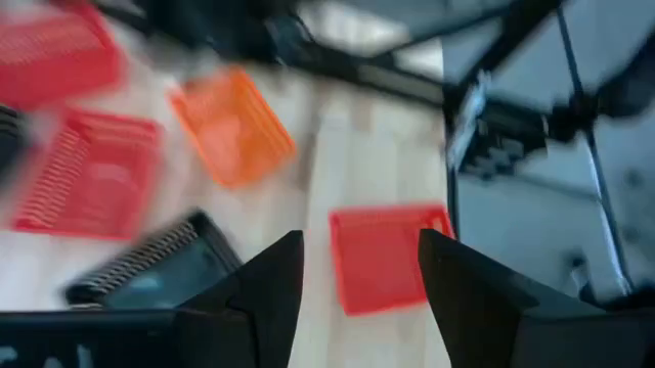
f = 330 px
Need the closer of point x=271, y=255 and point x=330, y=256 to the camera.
point x=271, y=255
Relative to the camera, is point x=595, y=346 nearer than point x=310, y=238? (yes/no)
yes
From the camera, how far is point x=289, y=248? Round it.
~0.09 meters
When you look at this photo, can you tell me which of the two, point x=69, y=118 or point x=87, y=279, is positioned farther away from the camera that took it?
point x=69, y=118
